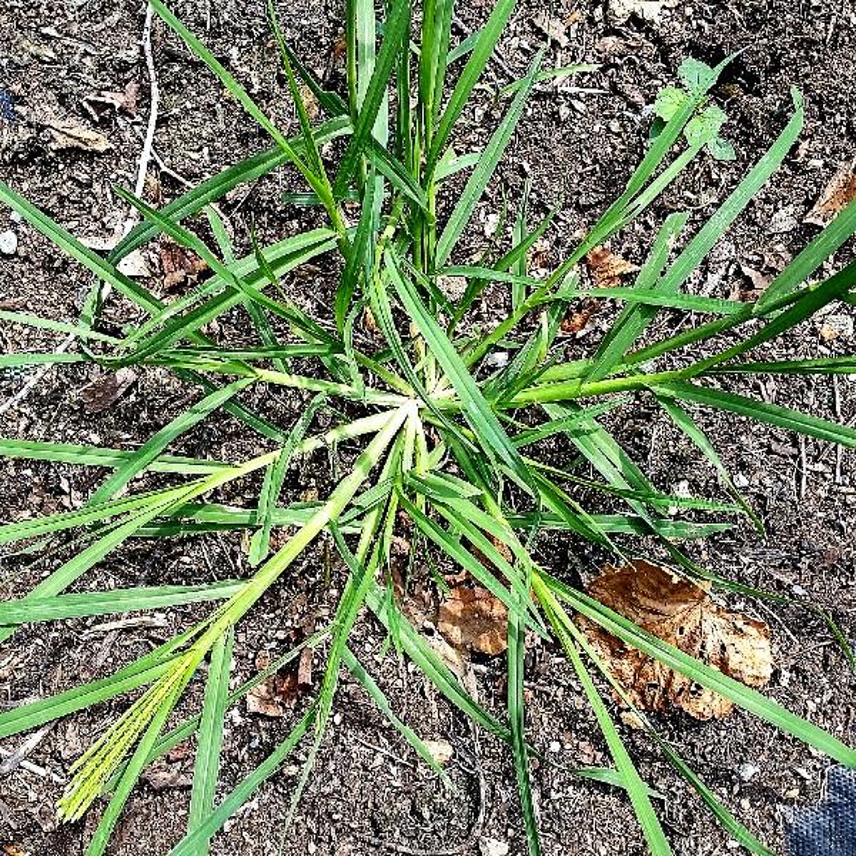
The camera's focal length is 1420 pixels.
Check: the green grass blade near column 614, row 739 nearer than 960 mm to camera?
yes
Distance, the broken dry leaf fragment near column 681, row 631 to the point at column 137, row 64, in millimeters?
It's about 297 mm.
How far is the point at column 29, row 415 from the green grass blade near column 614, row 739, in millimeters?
My estimate is 263 mm.
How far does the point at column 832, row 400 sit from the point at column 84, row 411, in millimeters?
It's about 284 mm.
